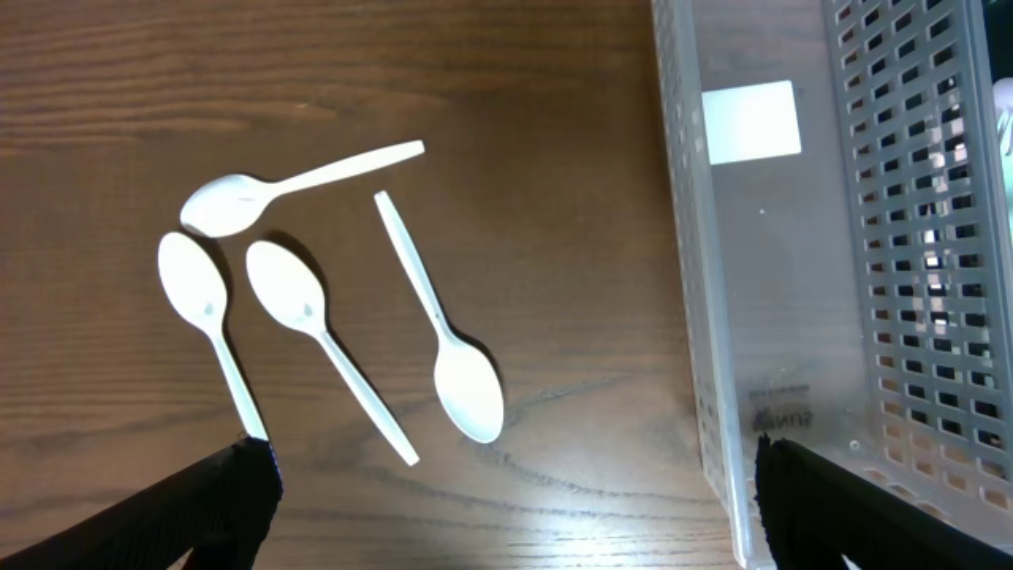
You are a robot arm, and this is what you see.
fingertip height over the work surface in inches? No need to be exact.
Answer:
9 in
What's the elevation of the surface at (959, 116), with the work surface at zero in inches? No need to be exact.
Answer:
3 in
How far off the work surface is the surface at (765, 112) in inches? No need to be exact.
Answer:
0 in
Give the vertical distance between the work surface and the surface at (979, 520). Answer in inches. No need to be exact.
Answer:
3 in
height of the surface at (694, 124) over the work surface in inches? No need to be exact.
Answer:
3 in
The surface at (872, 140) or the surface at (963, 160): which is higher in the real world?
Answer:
the surface at (963, 160)
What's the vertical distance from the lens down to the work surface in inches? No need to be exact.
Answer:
13 in
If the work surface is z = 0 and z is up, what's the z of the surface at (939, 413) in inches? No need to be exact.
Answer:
2 in
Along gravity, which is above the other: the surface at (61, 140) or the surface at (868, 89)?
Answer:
the surface at (868, 89)
